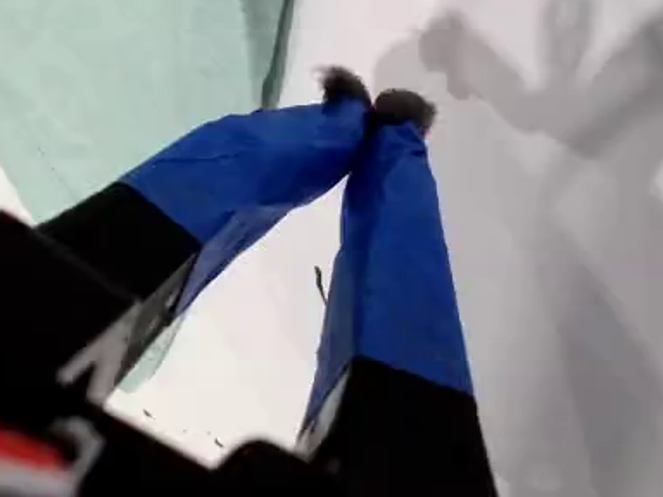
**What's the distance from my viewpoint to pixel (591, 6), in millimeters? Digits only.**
146

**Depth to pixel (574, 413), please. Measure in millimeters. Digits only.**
173

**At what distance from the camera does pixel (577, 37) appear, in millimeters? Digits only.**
150

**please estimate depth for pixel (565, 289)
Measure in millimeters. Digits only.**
167

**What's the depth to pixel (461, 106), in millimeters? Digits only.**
173

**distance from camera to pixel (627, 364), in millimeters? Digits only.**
161

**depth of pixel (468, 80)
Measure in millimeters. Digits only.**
170

